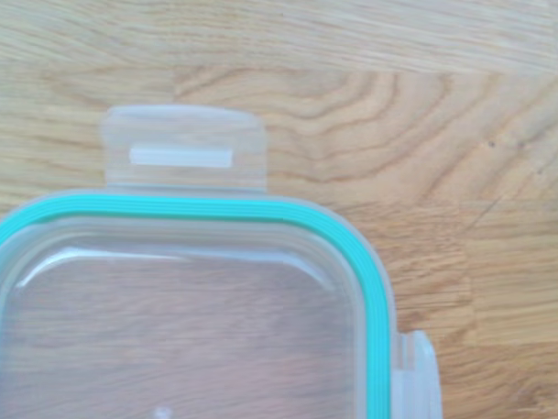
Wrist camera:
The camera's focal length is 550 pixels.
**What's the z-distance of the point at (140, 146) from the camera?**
7.6 in

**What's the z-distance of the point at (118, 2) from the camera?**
8.0 in

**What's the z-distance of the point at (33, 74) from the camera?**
7.6 in

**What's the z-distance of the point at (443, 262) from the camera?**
7.7 in

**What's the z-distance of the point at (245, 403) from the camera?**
6.9 in

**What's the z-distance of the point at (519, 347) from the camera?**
7.6 in

